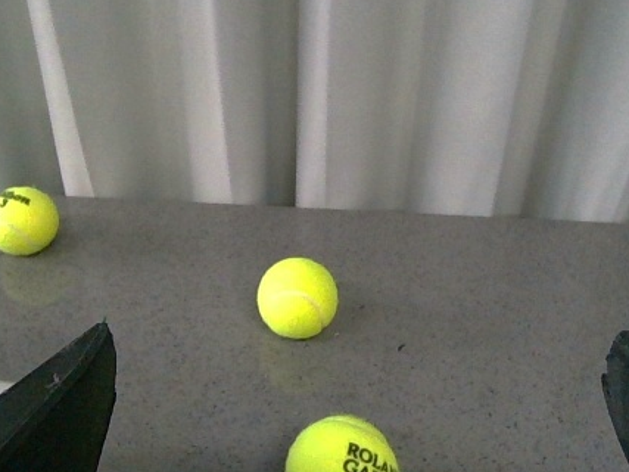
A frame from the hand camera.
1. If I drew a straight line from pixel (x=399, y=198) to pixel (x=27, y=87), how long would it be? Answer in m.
Roughly 0.457 m.
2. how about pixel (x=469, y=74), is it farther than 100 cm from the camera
no
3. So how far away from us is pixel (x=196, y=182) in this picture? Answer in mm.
That's 699 mm.
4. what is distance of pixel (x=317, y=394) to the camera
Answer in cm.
Its depth is about 45.3 cm.
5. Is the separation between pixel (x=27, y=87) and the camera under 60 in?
yes
